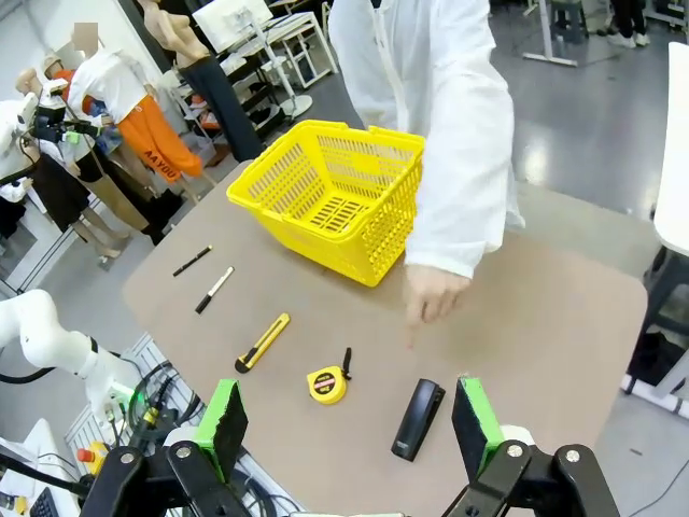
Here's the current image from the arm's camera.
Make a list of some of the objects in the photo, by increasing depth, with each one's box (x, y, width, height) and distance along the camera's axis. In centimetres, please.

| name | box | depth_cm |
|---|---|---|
| black stapler | [391, 379, 55, 82] | 52.2 |
| yellow tape measure | [307, 348, 45, 57] | 61.3 |
| yellow utility knife | [235, 313, 56, 61] | 71.2 |
| yellow plastic basket | [227, 121, 197, 166] | 91.4 |
| mannequin | [138, 0, 126, 163] | 224.4 |
| computer monitor | [193, 0, 79, 53] | 260.8 |
| white table | [234, 12, 104, 61] | 300.9 |

